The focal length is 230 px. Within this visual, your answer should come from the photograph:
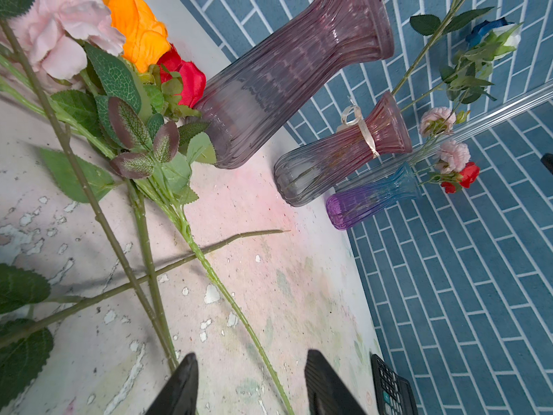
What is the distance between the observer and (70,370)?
114 millimetres

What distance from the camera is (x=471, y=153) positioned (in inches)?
31.38

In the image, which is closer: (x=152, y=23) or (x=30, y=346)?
(x=30, y=346)

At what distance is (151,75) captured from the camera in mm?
221

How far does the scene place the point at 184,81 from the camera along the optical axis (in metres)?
0.242

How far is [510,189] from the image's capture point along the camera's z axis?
2.334ft

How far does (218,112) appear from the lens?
10.49 inches

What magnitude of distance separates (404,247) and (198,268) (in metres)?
0.755

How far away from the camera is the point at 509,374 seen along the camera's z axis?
574mm

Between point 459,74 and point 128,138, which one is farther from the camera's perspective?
point 459,74

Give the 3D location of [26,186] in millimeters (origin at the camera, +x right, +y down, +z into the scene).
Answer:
(-157, -13, 131)

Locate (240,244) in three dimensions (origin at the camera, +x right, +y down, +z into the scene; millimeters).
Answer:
(-48, 46, 294)

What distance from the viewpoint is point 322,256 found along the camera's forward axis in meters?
0.532

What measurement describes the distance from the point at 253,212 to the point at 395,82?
0.538m

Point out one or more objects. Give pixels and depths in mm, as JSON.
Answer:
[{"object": "black calculator", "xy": [392, 388], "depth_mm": 547}]

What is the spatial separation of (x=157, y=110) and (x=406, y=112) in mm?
728

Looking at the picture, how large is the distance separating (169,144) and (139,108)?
41 millimetres

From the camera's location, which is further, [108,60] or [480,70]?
[480,70]
